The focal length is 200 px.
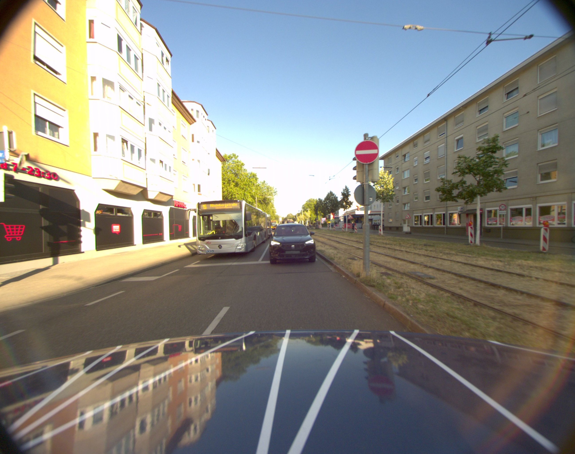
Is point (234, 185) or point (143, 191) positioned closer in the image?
point (143, 191)

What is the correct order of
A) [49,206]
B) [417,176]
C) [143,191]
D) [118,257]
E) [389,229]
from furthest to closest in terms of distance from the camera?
[389,229] > [417,176] > [143,191] > [118,257] > [49,206]

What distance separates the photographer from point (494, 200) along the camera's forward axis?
19.7 metres

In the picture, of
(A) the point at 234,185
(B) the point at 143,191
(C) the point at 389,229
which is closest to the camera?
(B) the point at 143,191

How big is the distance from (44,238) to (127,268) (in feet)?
11.0

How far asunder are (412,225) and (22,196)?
38.1 meters

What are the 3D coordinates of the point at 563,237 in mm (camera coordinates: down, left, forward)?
(582, -20509, 15056)

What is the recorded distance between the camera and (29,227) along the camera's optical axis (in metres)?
7.60

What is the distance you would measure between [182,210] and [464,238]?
94.7ft

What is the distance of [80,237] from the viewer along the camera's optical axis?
9590 millimetres

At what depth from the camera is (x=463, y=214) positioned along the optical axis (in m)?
22.2

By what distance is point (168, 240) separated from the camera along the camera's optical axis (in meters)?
17.4

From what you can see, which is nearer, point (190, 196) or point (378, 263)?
point (378, 263)

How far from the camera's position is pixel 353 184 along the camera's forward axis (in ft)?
17.9

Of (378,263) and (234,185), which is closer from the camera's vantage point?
(378,263)

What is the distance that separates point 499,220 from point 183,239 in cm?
3089

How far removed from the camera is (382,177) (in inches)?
832

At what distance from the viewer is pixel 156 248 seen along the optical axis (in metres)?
14.8

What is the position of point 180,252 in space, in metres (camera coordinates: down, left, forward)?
(1.49, 7.00, 13.03)

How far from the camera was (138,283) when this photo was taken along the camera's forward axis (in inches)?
257

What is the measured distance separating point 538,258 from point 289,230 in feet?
35.0

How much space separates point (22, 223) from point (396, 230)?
40.9 meters

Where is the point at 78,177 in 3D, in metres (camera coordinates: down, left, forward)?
(-2.44, 9.90, 9.50)
